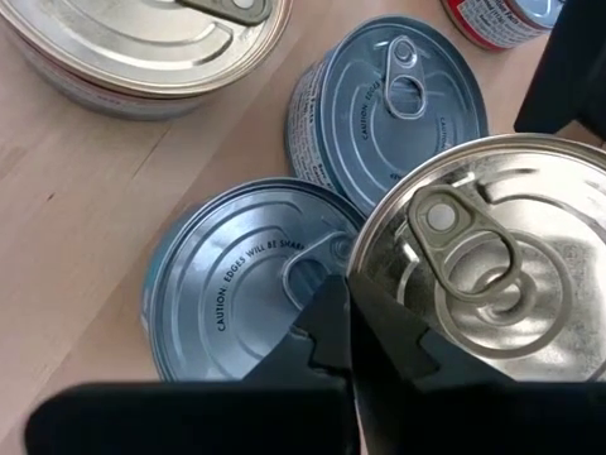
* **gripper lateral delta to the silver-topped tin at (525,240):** 5.3 cm right
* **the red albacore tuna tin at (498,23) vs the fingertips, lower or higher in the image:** higher
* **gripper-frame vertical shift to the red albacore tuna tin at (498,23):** 8.0 cm up
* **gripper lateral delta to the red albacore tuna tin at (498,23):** 9.2 cm right
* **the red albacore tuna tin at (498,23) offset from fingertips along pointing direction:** 14.1 cm
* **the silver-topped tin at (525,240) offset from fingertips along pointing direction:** 1.2 cm
